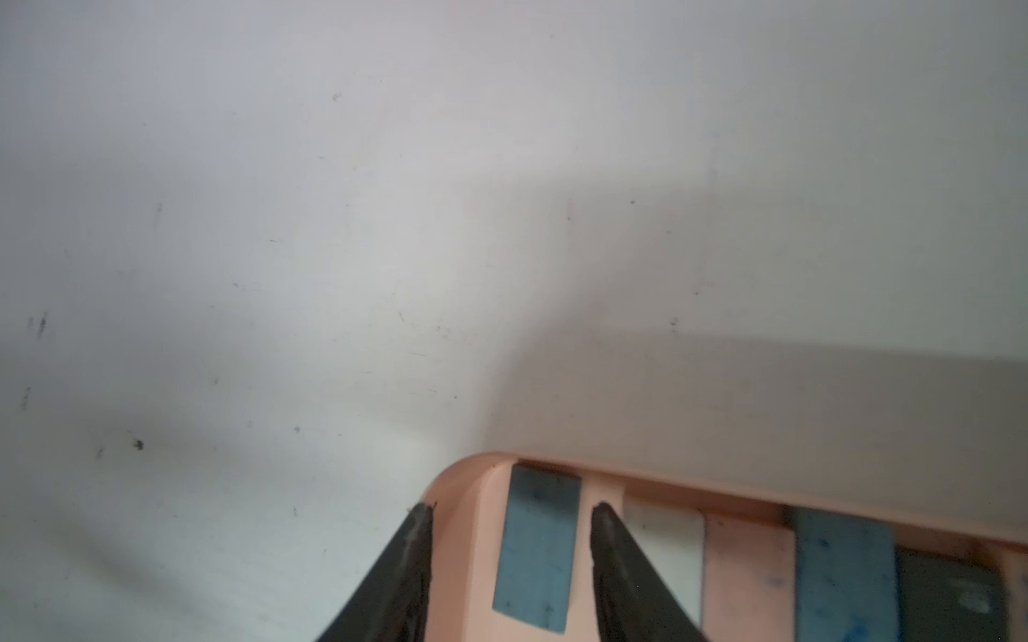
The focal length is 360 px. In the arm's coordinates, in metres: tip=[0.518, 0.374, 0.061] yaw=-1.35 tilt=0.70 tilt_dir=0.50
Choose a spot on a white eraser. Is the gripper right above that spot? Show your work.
White eraser: at (664, 551)
Going straight down, the gripper lands at: (533, 494)
Offset right in the image ≈ 0.041 m
Offset up in the image ≈ -0.014 m
Image right, in the arm's axes = (cos(yaw), sin(yaw)) = (cos(-1.35), sin(-1.35)) = (0.219, -0.976)
Image up, in the arm's axes = (-sin(yaw), cos(yaw)) = (0.976, 0.219)
Move = offset right · image right + offset up · image up = 0.041 · (0.219, -0.976) + (-0.014) · (0.976, 0.219) = (-0.005, -0.043) m
New position = tip + move = (0.518, 0.374) + (-0.005, -0.043) = (0.513, 0.331) m
Distance to move = √((-0.005)² + (-0.043)²) = 0.043 m
Lined up (within 0.02 m)? 0.043 ≥ 0.02, so no
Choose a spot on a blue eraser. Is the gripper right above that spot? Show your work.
Blue eraser: at (537, 545)
Going straight down, the gripper lands at: (533, 494)
Offset right in the image ≈ 0.001 m
Offset up in the image ≈ -0.016 m
Image right, in the arm's axes = (cos(yaw), sin(yaw)) = (cos(-1.35), sin(-1.35)) = (0.219, -0.976)
Image up, in the arm's axes = (-sin(yaw), cos(yaw)) = (0.976, 0.219)
Move = offset right · image right + offset up · image up = 0.001 · (0.219, -0.976) + (-0.016) · (0.976, 0.219) = (-0.015, -0.004) m
New position = tip + move = (0.518, 0.374) + (-0.015, -0.004) = (0.503, 0.370) m
Distance to move = √((-0.015)² + (-0.004)²) = 0.016 m
Lined up (within 0.02 m)? 0.016 < 0.02, so yes
